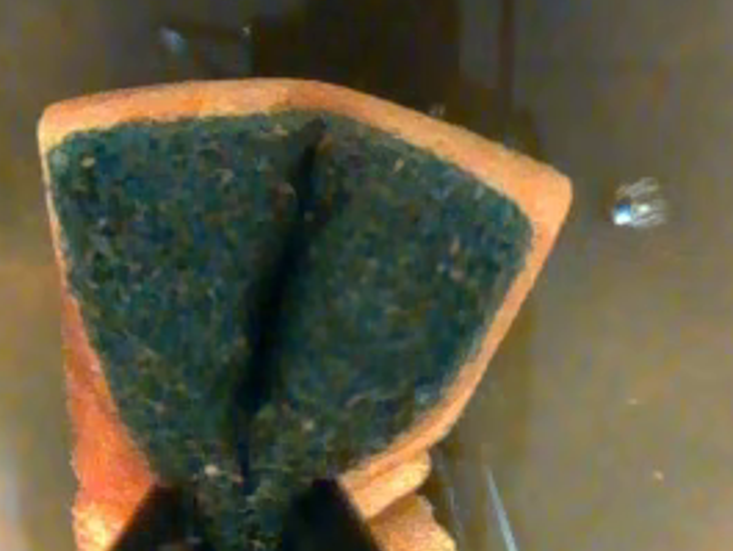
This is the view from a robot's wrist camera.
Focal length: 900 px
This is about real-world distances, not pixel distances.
> I'm wondering how far point (537, 325) is from point (9, 366). A rough figure will do. Spell it out.
eight centimetres
> How far away does point (537, 325) sit from the point where this was shot? A rough figure will do. Spell it out.
thirteen centimetres
> I wonder if point (325, 250) is further away from the camera than point (9, 366).
no
> Say which is nearer to the lens: point (319, 164) or point (474, 485).
point (319, 164)
> Please determine how far apart point (150, 117) and point (34, 505) are. A rough figure will do. Spell it out.
eight centimetres
> What distance separates point (34, 505) from the camera? A rough figure will do. Spell it out.
fourteen centimetres
> Check whether the distance from the camera to point (150, 117) is below 6 centimetres.
no
